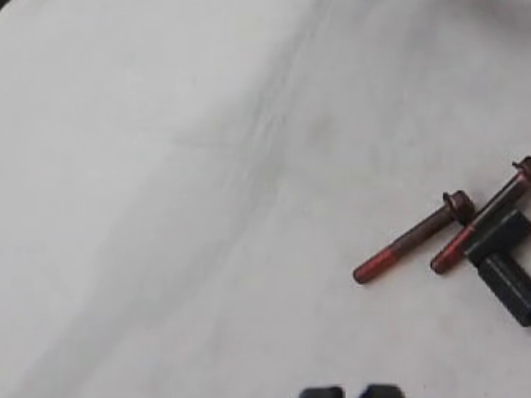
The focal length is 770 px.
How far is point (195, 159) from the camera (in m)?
0.530
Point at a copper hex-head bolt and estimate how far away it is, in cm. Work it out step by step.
Location: (457, 208)
Opposite edges: (355, 269), (469, 200)
Size in the image = √((469 − 355)² + (269 − 200)²) = 133 px
True size ≈ 7.2 cm
Depth = focal length × true size / size in the image = 770 × 7.2 / 133 = 41.7 cm
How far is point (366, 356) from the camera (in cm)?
39.6
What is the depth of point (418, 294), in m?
0.395
